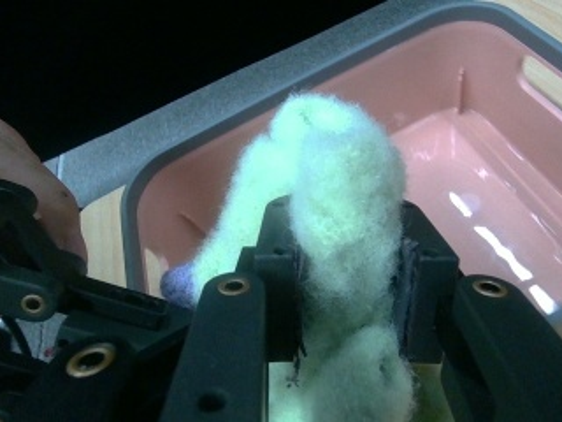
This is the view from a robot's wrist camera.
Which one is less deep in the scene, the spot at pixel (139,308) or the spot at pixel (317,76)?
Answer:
the spot at pixel (139,308)
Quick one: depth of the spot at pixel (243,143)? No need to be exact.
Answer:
272 mm
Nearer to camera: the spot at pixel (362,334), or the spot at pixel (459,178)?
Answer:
the spot at pixel (362,334)
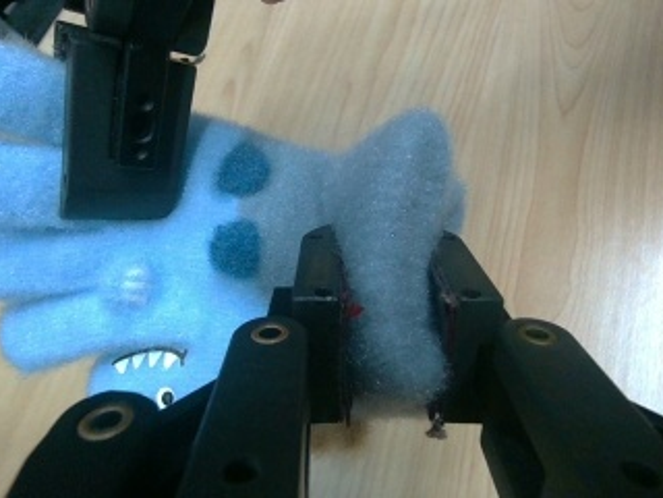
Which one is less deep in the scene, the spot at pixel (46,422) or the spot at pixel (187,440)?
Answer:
the spot at pixel (187,440)
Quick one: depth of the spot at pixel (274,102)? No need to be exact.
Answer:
307 mm
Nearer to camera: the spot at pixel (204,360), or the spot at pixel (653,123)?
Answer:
the spot at pixel (204,360)
